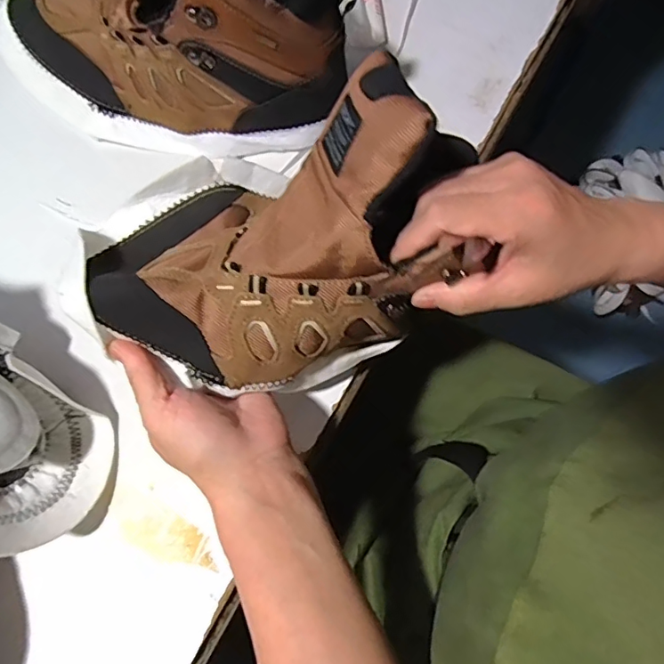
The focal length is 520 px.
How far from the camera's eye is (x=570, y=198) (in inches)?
9.77

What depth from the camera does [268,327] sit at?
0.285 metres

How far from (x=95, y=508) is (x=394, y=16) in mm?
504

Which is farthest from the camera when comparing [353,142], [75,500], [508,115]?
[508,115]

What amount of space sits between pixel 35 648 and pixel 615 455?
1.176ft

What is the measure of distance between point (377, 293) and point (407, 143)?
83 mm

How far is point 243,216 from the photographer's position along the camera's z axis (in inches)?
13.79

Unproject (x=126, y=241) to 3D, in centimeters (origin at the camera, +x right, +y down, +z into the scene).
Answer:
(-13.2, -5.8, 33.3)

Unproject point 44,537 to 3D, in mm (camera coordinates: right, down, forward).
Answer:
(-173, 124, 312)

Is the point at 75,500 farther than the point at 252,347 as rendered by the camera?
Yes

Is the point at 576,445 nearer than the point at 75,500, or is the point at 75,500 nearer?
the point at 576,445

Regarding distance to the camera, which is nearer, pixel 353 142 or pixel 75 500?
pixel 353 142

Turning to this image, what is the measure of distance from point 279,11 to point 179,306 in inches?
8.48

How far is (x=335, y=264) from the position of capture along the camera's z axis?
26.5cm

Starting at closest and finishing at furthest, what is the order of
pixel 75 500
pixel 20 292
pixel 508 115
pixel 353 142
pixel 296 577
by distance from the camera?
pixel 353 142 < pixel 296 577 < pixel 75 500 < pixel 20 292 < pixel 508 115

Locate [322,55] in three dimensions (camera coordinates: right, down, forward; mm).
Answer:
(-7, -203, 380)

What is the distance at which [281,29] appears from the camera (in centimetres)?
35.3

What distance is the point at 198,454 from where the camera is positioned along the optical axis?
0.882 feet

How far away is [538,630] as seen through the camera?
0.690 feet

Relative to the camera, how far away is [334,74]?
1.314ft

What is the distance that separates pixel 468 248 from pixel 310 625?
0.679 feet

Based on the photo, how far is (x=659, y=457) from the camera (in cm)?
20.8

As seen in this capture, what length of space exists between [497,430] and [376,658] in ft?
0.799
